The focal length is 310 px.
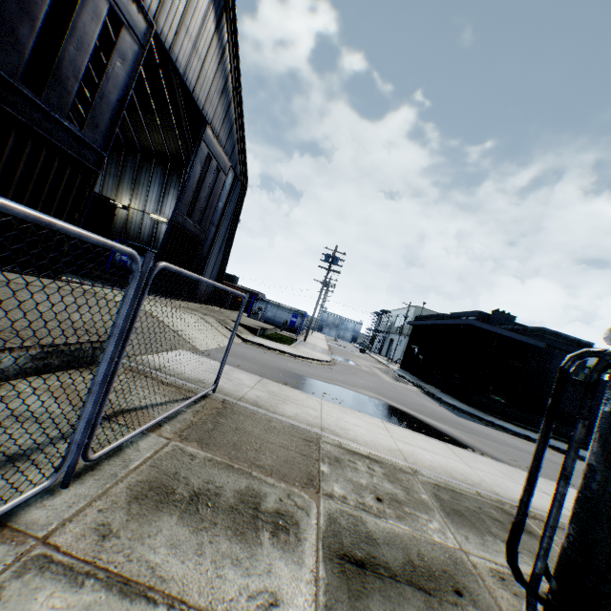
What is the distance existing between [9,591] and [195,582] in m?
1.10

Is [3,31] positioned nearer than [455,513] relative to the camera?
No

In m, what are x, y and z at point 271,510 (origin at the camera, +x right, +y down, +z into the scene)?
(-0.37, 2.24, 3.34)

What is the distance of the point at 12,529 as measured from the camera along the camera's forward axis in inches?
86.0

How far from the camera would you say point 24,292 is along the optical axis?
746 centimetres

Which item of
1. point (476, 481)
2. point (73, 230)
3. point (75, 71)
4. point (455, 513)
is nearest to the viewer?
point (73, 230)

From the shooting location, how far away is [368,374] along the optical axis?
2150cm

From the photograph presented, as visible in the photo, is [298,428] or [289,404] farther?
[289,404]

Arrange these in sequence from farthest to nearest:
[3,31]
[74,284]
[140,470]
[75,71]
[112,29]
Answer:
[112,29] → [74,284] → [75,71] → [3,31] → [140,470]

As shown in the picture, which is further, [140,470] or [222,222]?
[222,222]

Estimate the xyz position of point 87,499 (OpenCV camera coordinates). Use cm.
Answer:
(-190, 169, 266)

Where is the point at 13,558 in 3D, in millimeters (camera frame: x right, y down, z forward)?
(-1907, 1657, 1997)

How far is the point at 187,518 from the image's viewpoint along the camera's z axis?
9.26ft

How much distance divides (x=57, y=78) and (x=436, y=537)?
47.4ft

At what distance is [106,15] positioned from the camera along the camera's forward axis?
396 inches

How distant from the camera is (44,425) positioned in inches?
137

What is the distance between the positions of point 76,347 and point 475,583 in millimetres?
6394

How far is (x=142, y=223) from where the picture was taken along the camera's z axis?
27.7 m

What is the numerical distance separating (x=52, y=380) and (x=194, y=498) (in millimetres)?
3176

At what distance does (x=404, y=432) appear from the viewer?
8.41 m

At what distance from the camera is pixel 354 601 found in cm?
254

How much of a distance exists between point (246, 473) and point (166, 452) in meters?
1.03

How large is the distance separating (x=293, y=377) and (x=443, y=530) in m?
8.07
